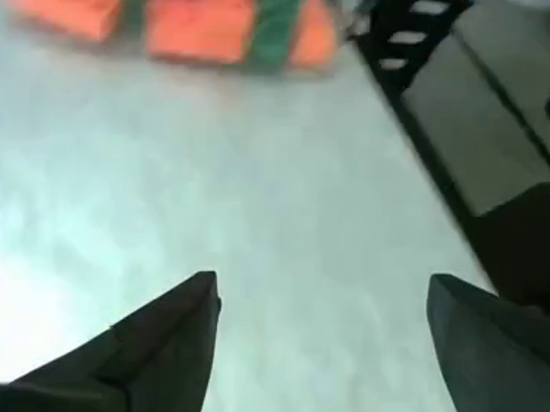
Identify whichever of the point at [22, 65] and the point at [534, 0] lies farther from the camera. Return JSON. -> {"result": "point at [534, 0]"}
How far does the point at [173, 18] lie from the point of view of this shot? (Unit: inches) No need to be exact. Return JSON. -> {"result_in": 12}
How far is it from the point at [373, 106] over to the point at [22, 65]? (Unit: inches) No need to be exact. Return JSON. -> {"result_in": 10}
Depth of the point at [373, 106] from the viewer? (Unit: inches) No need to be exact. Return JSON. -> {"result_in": 15}
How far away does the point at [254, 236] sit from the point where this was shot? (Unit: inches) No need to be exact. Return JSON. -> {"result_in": 11}
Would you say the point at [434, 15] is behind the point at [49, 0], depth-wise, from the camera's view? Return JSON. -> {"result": true}
